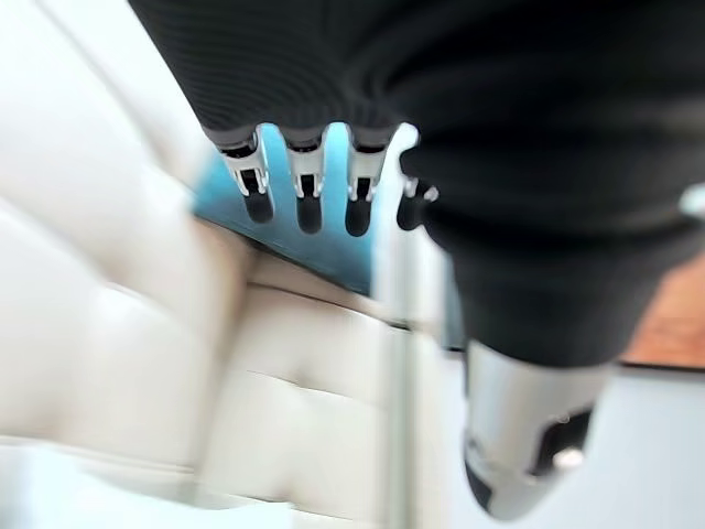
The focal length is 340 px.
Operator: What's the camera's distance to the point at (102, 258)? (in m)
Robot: 0.398
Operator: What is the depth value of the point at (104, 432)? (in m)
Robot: 0.410
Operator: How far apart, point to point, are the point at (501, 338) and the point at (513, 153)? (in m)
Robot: 0.040
